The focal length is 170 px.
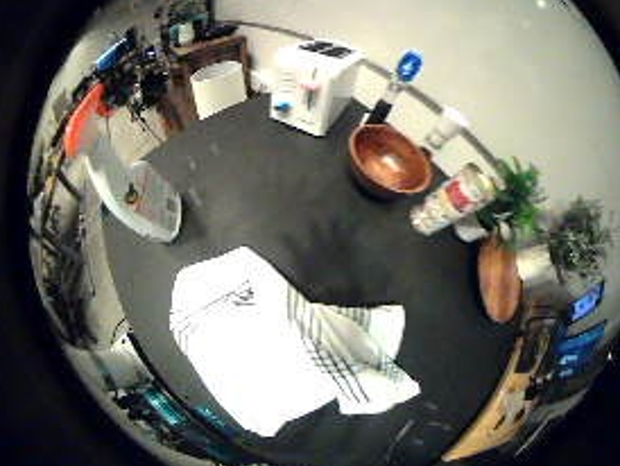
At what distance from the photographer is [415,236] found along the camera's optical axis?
330 mm

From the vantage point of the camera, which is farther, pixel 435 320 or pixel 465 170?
pixel 435 320

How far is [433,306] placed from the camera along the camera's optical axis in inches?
11.19

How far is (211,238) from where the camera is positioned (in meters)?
0.290

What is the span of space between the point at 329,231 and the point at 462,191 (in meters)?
0.246

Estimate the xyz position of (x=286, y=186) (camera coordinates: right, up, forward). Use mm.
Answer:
(-50, 92, 335)

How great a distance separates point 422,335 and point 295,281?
10.56 inches

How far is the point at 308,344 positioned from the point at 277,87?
47.5 centimetres

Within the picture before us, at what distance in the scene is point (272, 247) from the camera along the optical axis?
29.7 centimetres

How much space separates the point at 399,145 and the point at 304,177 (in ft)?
0.779

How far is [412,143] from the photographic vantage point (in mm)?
301

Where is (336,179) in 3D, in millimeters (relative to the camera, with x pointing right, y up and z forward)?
(55, 115, 353)

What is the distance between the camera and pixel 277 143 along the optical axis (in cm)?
36.7

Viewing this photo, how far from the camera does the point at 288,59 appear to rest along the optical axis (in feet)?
0.773

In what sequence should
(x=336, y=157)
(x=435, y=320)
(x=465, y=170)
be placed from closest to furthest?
(x=465, y=170) < (x=435, y=320) < (x=336, y=157)

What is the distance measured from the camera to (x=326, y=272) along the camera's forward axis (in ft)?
0.959

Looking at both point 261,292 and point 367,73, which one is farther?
point 367,73

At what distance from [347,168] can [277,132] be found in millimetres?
201

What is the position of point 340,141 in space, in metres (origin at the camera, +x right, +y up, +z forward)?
(0.074, 0.236, 0.392)

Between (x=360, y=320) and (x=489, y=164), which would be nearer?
(x=360, y=320)

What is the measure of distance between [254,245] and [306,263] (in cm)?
9.5

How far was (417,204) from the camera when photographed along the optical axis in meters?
0.333

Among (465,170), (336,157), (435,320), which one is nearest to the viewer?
(465,170)
